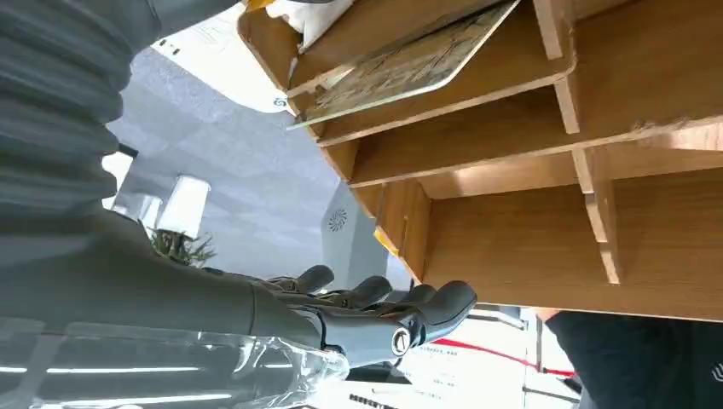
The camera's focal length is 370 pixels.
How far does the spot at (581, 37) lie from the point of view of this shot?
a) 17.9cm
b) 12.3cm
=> b) 12.3cm
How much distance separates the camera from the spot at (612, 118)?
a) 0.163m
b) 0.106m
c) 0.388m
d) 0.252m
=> b) 0.106m
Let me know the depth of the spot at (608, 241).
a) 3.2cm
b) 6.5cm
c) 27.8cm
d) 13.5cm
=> d) 13.5cm
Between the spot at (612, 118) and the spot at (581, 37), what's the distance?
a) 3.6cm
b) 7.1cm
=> a) 3.6cm
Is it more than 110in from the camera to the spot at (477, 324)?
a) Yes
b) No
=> a) Yes
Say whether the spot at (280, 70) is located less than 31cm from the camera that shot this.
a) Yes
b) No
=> a) Yes
